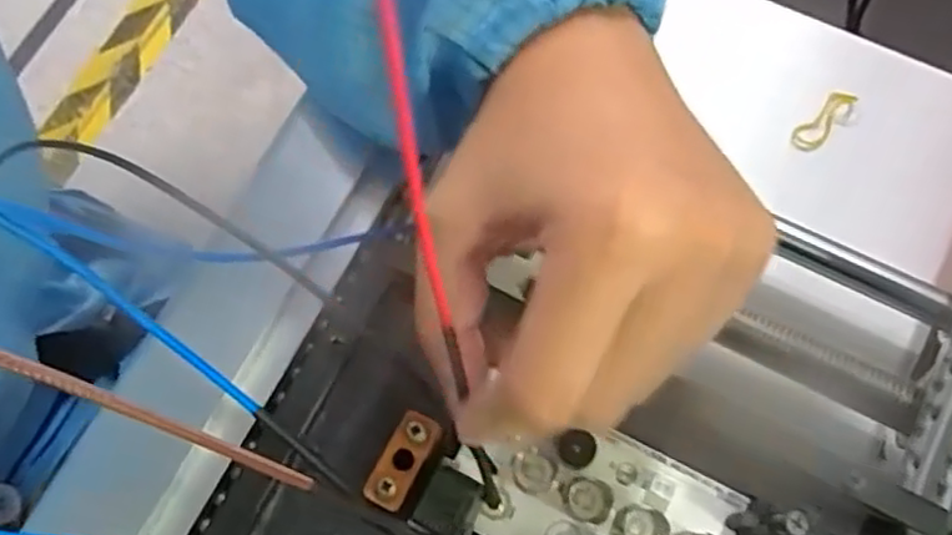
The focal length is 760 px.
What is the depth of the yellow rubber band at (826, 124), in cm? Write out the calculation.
Edges: (796, 150), (853, 94)
True size ~ 4.1 cm
Size in the image = sqrt((853 - 796)**2 + (150 - 94)**2) = 80 px
Depth = focal length * true size / size in the image = 760 * 4.1 / 80 = 38.9 cm
